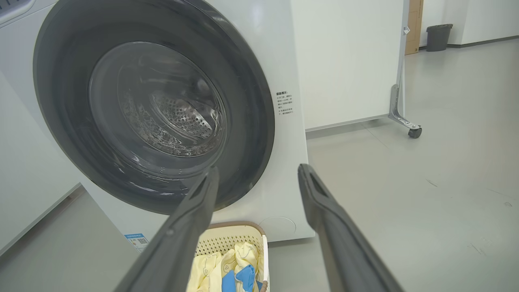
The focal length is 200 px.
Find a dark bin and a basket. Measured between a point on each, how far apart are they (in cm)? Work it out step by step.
Dark bin: at (439, 36), depth ≈ 259.6 cm
Basket: at (231, 239), depth ≈ 56.7 cm
Gap in the image plane ≈ 304.7 cm
Depth gap = 259.6 − 56.7 = 202.9 cm
Total distance = √(gap in the image plane² + depth gap²) = √(304.7² + 202.9²) = 366.1 cm
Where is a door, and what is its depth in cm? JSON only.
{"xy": [154, 105], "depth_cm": 45.4}
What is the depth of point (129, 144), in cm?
47.4
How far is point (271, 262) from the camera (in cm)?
57.6
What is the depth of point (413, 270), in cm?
47.7
